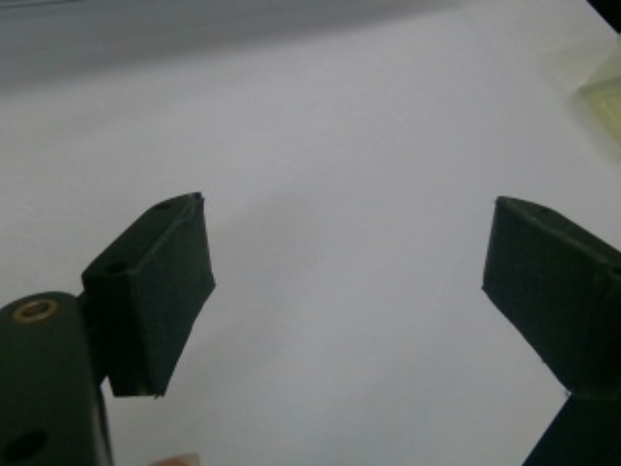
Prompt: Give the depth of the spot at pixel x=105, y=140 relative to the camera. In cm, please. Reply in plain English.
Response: The distance between the lens and the spot at pixel x=105, y=140 is 18.0 cm.

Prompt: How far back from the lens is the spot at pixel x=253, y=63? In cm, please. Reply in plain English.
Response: From the viewpoint of this photo, the spot at pixel x=253, y=63 is 23.2 cm away.

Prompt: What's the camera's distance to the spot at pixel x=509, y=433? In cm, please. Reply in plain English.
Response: In this image, the depth of the spot at pixel x=509, y=433 is roughly 18.9 cm.

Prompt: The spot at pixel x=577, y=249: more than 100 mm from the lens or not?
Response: no

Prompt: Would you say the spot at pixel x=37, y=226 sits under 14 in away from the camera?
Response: yes

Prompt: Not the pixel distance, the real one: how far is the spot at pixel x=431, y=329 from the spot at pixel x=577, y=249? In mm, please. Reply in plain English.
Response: The actual distance between the spot at pixel x=431, y=329 and the spot at pixel x=577, y=249 is close to 127 mm.

